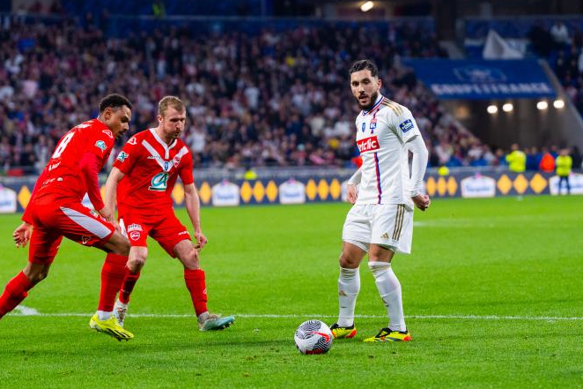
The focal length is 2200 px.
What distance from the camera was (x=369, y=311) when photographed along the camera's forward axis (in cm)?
2136

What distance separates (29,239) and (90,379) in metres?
3.36

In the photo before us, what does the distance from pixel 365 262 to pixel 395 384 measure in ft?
63.6

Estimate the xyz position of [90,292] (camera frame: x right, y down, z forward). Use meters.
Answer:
(-2.33, 1.13, 25.51)

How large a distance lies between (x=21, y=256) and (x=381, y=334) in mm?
18937

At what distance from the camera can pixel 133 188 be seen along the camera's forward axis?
19193 mm

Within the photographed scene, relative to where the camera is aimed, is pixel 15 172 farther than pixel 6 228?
Yes

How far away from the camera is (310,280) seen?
88.5 feet

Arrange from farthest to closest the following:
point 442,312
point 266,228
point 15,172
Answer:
point 15,172 > point 266,228 > point 442,312

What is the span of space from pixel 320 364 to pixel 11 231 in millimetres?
32757

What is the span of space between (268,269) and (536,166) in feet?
165

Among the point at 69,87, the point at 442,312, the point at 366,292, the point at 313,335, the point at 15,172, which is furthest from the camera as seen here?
the point at 69,87

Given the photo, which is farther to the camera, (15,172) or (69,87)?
(69,87)

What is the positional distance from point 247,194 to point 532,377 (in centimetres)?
5565

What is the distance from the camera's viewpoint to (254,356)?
15.7 meters

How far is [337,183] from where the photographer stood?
234 feet

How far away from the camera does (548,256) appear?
31844mm

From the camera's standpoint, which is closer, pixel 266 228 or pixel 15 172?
pixel 266 228

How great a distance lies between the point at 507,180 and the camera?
74.3 meters

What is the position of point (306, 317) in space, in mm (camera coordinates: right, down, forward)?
(144, 1141, 20515)

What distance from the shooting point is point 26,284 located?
17.4 meters

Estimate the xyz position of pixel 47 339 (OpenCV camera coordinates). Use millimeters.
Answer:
(-2007, 1190, 18148)

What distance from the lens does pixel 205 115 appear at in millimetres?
79390
